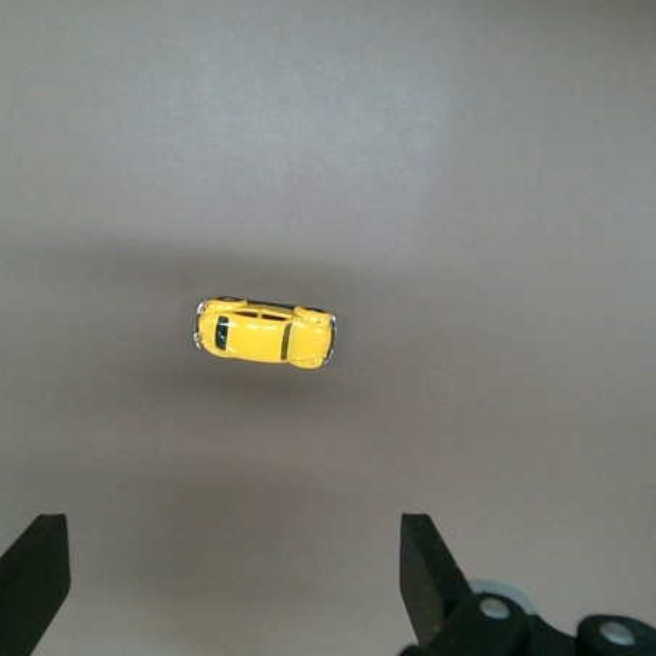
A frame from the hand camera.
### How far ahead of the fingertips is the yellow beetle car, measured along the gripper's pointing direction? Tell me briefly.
The axial distance from the jaws to the yellow beetle car is 264 mm.

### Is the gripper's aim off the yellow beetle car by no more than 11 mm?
No.

